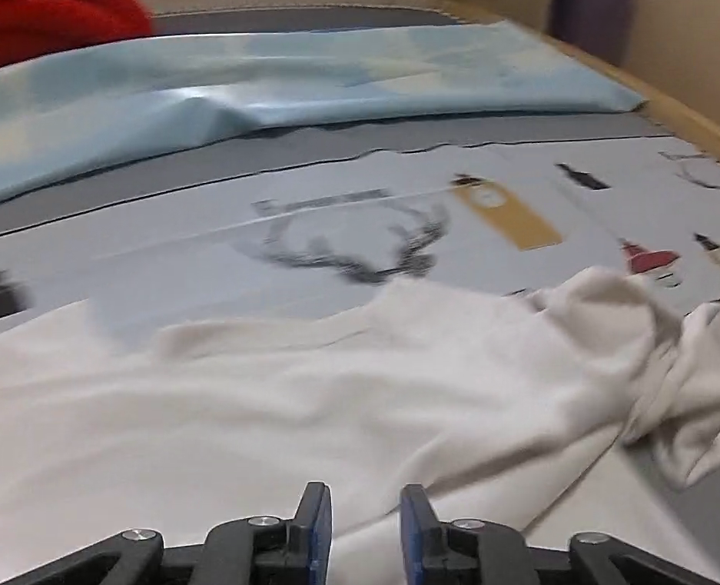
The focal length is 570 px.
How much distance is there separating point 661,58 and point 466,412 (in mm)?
1346

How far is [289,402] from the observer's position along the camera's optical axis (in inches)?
11.83

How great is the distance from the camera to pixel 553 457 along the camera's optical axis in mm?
274

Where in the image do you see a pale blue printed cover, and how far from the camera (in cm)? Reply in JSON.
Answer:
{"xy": [333, 84], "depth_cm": 73.4}

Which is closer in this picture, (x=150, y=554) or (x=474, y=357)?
(x=150, y=554)

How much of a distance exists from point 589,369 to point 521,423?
5.4 centimetres

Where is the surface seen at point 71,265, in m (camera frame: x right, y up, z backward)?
(-0.220, 0.025, -0.401)

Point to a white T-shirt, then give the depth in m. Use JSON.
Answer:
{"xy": [200, 413], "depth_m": 0.290}

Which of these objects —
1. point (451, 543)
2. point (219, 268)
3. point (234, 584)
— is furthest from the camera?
point (219, 268)

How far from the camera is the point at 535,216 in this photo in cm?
52.8

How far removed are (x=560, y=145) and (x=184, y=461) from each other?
0.62 m

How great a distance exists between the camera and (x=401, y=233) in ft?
1.55

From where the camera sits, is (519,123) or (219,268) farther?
(519,123)

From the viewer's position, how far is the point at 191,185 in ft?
1.67

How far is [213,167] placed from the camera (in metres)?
0.54

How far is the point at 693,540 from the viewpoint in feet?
0.85

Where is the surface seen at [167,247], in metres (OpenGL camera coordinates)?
(-0.149, 0.037, -0.429)

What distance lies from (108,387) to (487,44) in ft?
2.99

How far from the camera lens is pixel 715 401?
0.29 meters
